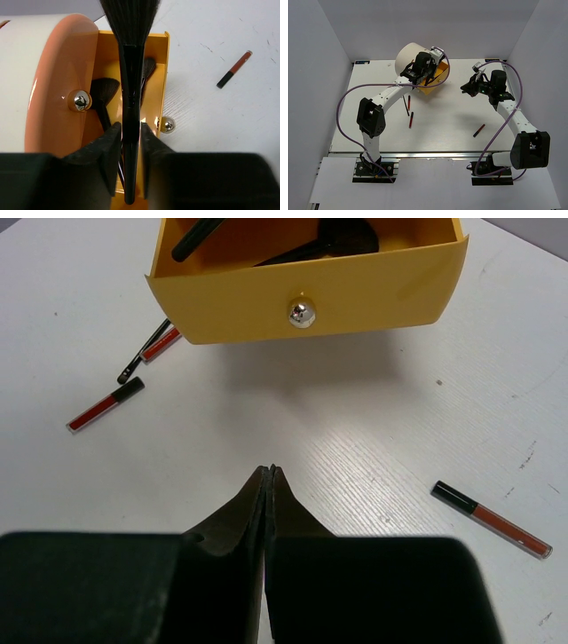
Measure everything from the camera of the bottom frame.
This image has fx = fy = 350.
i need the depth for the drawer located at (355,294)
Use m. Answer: Somewhere near 0.255 meters.
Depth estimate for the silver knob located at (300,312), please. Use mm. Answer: About 258 millimeters from the camera.
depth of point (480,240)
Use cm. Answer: Maybe 42.7 centimeters.
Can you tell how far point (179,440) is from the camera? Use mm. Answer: The camera is 395 millimeters from point (179,440).
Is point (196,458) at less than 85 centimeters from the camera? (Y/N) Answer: Y
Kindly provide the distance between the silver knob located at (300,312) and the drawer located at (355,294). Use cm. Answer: 4.2 centimeters or so.
